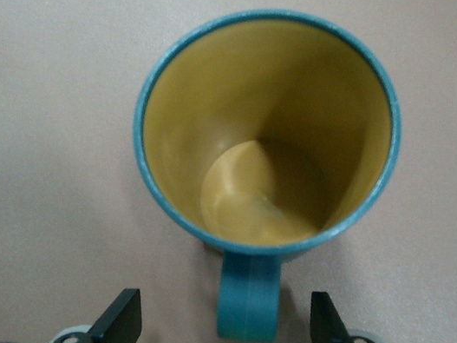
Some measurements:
Input: Point the gripper at the loop handle @ (247,300): going by the camera picture, up or down?
Output: up
Input: How far do the fingertips need to slide left or right to match up with the loop handle @ (247,300)? Give it in centimeters.
Output: 1.1 centimeters right
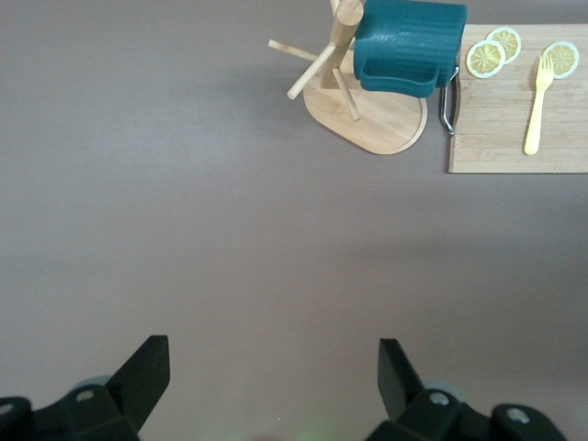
Input: Point the gripper at the cup @ (407,41): going by the camera picture, up or down?
Output: up
Input: How far do the fingertips need to slide left or right to match up with the cup @ (407,41)? Give it in centimeters.
Output: 11.4 centimeters right
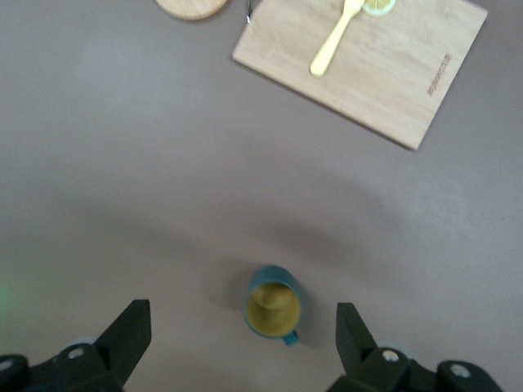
Input: How far do the fingertips need to slide left or right to match up with the cup @ (274,302)? Give it in centimeters.
Output: 2.8 centimeters right
